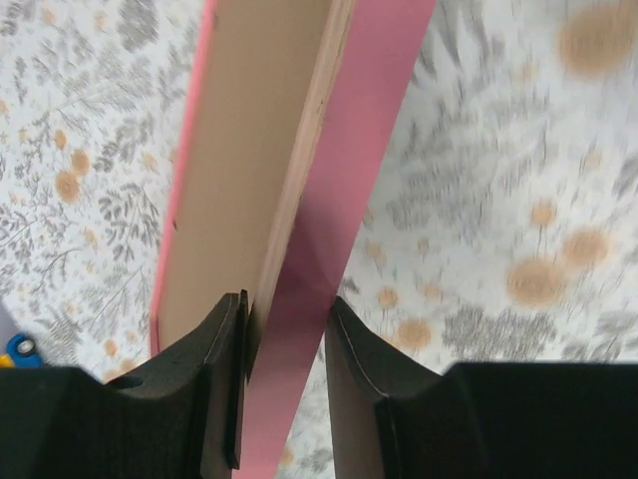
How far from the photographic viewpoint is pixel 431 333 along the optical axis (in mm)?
380

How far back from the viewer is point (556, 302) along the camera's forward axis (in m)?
0.34

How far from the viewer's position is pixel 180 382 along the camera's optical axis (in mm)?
68

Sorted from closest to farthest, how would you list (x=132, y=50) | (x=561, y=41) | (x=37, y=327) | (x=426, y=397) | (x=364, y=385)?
1. (x=426, y=397)
2. (x=364, y=385)
3. (x=561, y=41)
4. (x=132, y=50)
5. (x=37, y=327)

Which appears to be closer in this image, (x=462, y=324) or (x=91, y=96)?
(x=462, y=324)

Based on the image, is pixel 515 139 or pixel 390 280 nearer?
pixel 515 139

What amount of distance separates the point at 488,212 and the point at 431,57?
0.416ft

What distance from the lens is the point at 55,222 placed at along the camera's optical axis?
522 millimetres

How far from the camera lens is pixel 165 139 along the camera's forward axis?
43.4 centimetres

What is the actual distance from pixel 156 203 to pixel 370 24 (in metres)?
0.41

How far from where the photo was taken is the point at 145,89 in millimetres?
430

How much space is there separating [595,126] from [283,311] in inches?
11.45

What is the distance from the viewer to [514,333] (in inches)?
13.97

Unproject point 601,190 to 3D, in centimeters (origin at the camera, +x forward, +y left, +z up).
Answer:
(31.3, -19.9, 3.5)

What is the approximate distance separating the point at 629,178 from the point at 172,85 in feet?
1.28

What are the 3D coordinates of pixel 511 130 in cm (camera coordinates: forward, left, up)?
(32.4, -14.2, 8.0)

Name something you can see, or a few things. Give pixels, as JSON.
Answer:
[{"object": "brown board", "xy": [253, 130]}]

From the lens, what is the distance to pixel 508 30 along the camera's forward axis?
0.31 m
